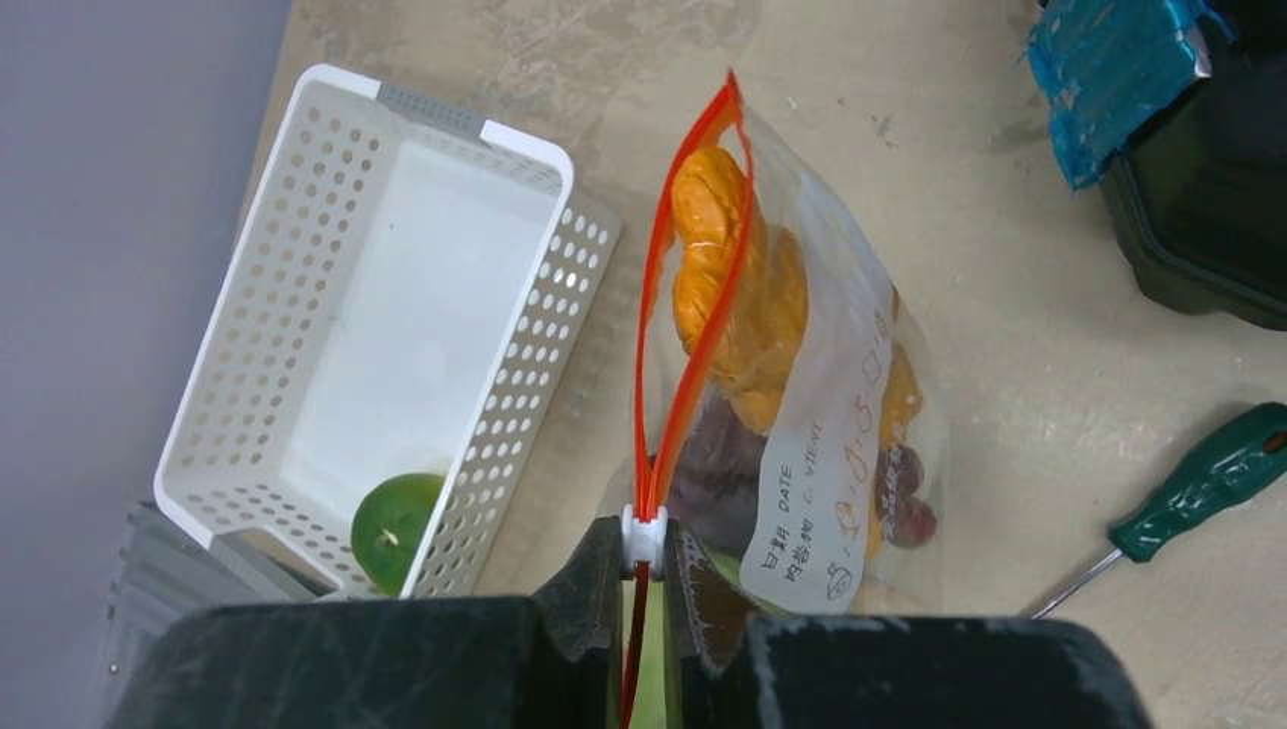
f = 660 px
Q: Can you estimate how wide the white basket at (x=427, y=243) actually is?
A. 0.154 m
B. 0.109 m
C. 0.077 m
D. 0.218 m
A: D
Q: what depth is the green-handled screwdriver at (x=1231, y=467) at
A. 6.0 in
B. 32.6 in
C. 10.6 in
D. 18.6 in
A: C
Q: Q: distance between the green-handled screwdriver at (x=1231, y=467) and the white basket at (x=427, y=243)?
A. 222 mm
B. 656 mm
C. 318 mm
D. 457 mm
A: D
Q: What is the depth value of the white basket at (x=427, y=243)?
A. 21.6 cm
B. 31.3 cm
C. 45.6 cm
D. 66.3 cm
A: C
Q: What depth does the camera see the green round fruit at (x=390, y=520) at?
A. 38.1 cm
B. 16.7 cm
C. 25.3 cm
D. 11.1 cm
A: A
